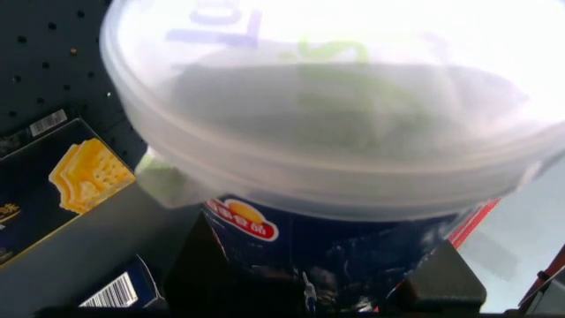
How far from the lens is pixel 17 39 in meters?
0.228

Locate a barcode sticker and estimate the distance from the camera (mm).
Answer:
(116,291), 160 mm

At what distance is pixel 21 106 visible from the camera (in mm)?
252

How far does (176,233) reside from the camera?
29.2 cm

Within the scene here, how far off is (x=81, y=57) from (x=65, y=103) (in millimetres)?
47

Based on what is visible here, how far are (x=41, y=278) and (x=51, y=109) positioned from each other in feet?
0.533

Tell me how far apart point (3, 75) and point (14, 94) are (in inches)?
0.69

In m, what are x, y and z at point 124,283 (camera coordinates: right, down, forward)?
(-0.090, 0.069, 0.162)

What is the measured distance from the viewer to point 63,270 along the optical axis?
27.8cm

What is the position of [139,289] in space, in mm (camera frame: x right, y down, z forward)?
(-81, 71, 161)

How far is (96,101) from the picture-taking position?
29.1 centimetres

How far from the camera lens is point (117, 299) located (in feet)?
0.520

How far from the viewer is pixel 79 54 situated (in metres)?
0.260

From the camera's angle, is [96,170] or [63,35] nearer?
[63,35]

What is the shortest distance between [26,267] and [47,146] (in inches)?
5.26

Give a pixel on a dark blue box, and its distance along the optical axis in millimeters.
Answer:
(145,270), 167 millimeters

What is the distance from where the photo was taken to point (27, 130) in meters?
0.249

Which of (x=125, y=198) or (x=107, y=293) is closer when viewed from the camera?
(x=107, y=293)
